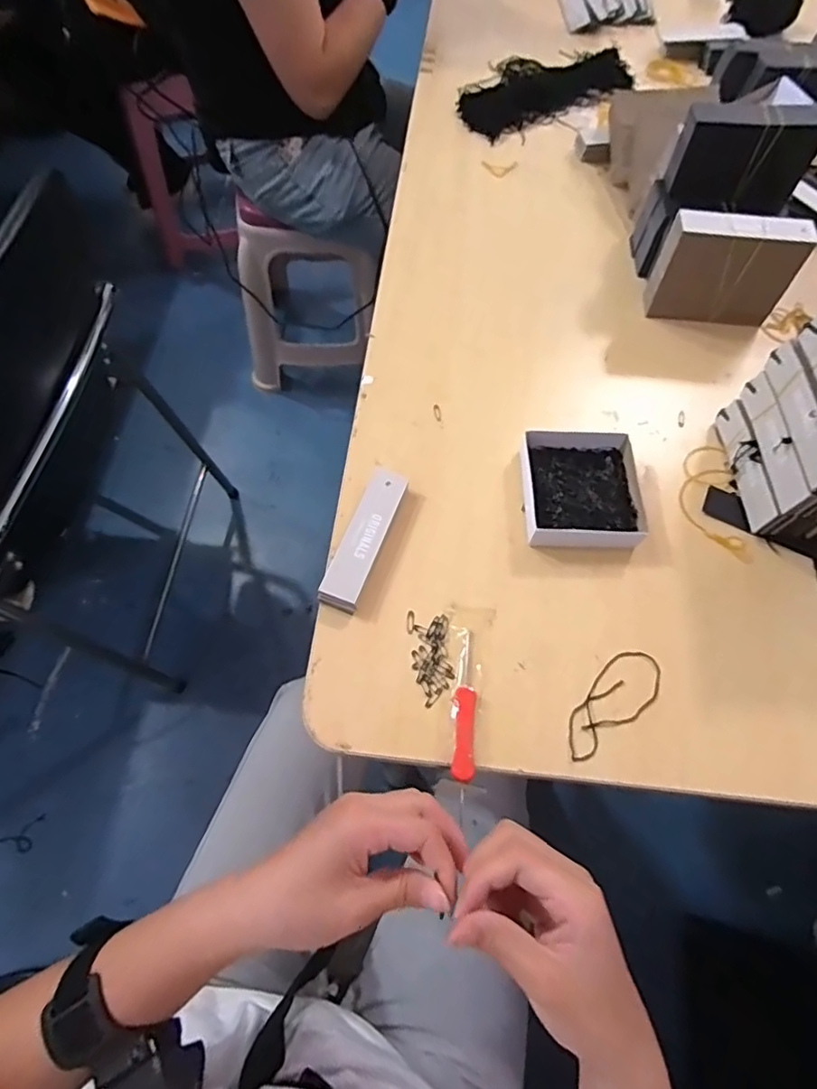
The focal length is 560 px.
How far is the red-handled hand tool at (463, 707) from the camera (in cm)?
42.6
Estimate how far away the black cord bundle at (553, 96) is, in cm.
80.5
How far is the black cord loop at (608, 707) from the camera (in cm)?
43.4
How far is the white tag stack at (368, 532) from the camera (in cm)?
47.6
